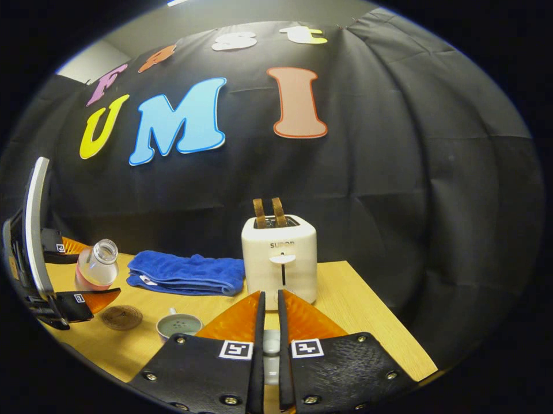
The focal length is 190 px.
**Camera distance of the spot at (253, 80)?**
46.1cm

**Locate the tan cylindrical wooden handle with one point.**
I can't tell, because I don't see any tan cylindrical wooden handle.

